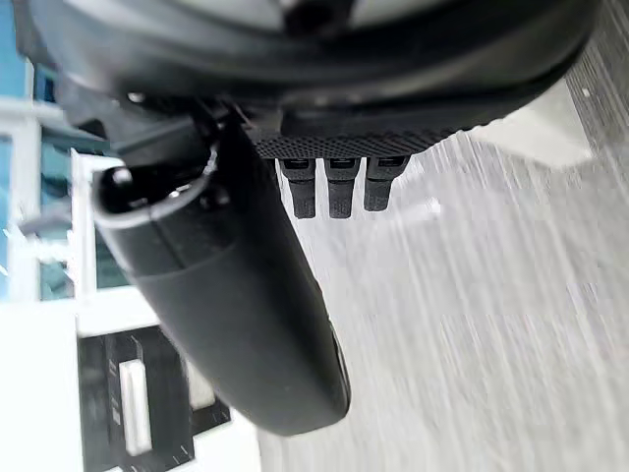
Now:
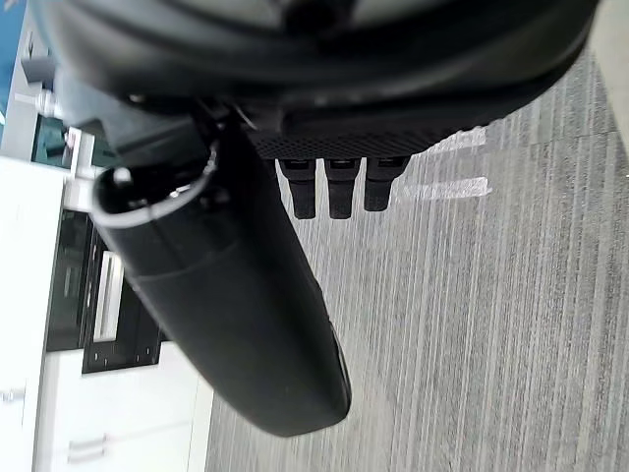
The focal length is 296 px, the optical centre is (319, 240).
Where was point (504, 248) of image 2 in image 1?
[474, 249]
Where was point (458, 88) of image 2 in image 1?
on the gripper
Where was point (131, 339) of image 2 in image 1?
[165, 442]
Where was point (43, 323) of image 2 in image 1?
[79, 453]
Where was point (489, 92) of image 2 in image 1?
on the gripper
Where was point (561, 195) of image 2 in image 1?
[501, 190]
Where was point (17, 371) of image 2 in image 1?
out of view
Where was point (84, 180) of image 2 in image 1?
[89, 302]
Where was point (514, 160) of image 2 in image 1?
[453, 173]
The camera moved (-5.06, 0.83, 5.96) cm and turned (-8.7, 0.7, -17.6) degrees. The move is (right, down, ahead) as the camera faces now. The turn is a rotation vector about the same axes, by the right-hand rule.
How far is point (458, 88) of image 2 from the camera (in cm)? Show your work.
Same point in image 1: it moves with the camera, so can't triangulate
Depth ≈ 4.9 cm
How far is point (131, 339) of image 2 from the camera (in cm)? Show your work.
Same point in image 1: (165, 442)
Lens distortion: small
With the camera's turn undone = (165, 442) rotated by (8.7, -0.7, 17.6) degrees = (128, 333)
Parallax in y = 333 - 339 = -6 px, too small to triangulate
Depth ≈ 105.6 cm
